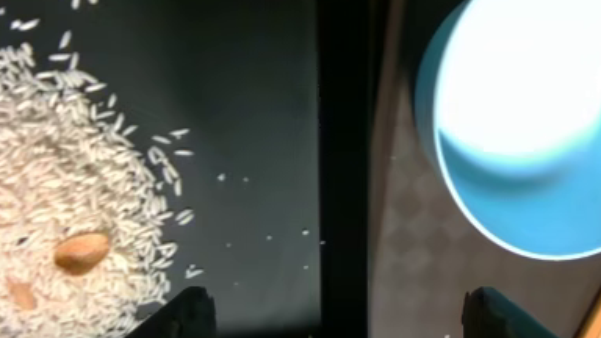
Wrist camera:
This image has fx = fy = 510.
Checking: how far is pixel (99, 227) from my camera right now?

0.200 m.

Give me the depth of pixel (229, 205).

0.212 m.

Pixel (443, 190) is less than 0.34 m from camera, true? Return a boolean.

True

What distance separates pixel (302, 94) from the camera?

0.207 m.

